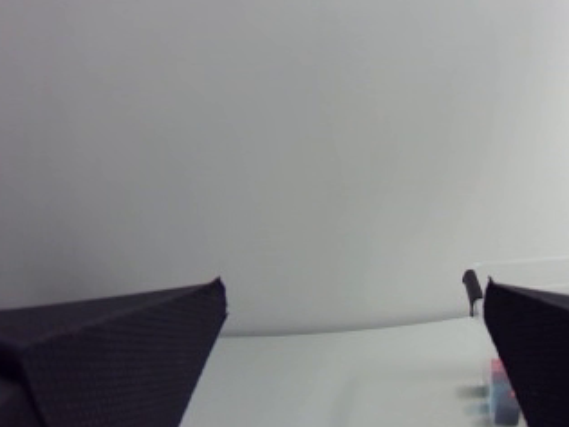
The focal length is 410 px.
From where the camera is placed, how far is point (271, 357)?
71.4 centimetres

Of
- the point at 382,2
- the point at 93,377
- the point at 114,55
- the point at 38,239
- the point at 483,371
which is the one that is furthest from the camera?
the point at 38,239

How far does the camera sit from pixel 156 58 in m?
0.757

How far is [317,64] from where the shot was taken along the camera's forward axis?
72.3 centimetres

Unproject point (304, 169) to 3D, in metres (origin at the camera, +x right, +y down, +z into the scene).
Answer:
(0.036, -0.082, 0.759)

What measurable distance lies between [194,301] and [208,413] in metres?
0.542

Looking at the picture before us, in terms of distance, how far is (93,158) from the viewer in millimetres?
808

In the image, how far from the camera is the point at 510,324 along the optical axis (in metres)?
0.083

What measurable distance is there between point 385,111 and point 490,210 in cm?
28.6

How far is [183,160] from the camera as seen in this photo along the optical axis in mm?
784

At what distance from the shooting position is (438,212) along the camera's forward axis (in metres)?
0.742

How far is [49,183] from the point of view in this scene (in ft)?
2.723

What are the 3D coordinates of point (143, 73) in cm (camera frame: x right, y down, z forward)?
(-29.4, -27.5, 76.5)

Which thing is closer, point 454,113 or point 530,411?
point 530,411

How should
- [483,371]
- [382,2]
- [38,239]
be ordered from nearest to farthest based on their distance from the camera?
[483,371] → [382,2] → [38,239]

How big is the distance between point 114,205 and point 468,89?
75.2cm

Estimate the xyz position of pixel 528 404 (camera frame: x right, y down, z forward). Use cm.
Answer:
(5.1, 4.4, 7.1)

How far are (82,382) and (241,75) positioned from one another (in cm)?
74.7

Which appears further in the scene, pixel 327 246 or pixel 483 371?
pixel 327 246

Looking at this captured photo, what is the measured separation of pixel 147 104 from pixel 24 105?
35.3 centimetres

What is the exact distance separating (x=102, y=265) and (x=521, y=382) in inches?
35.35

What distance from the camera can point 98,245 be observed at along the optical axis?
83.7cm

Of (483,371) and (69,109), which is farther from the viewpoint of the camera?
(69,109)
